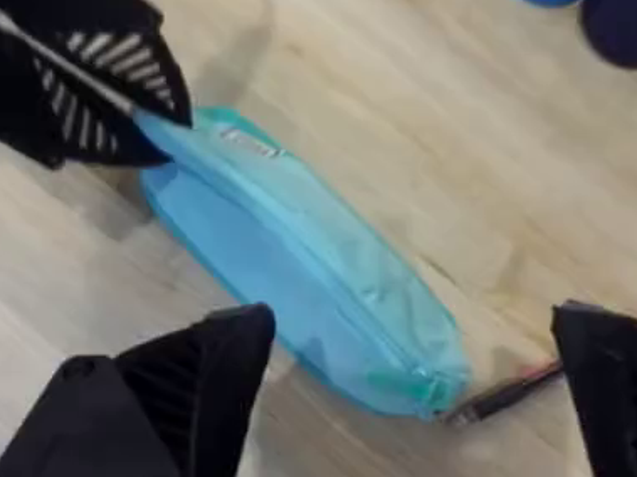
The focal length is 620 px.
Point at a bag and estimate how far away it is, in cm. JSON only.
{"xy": [310, 284], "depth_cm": 31.5}
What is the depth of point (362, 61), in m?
0.416
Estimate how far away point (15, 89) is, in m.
0.256
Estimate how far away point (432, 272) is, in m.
0.398
